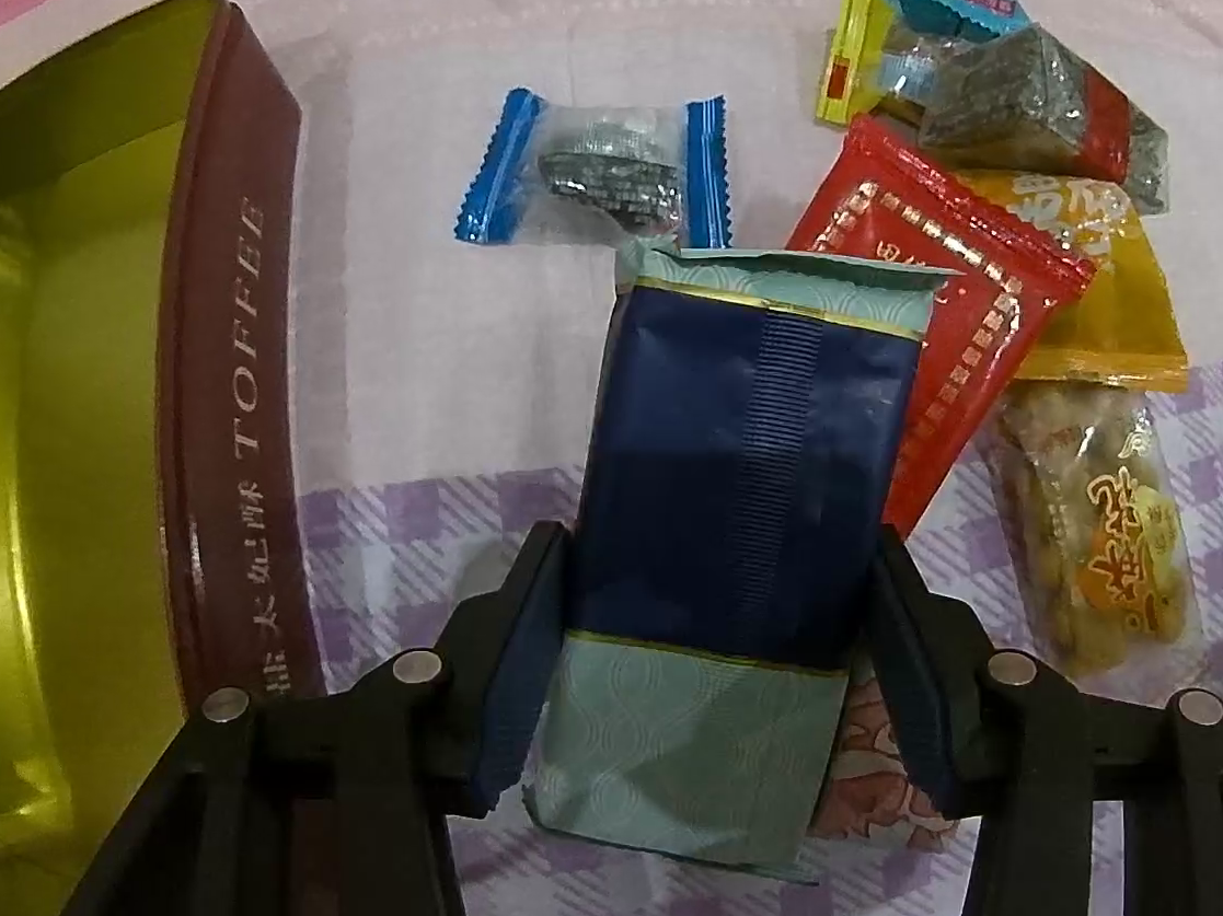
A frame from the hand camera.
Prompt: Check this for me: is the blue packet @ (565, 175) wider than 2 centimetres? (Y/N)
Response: Y

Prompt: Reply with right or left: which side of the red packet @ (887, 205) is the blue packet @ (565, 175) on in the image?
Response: left

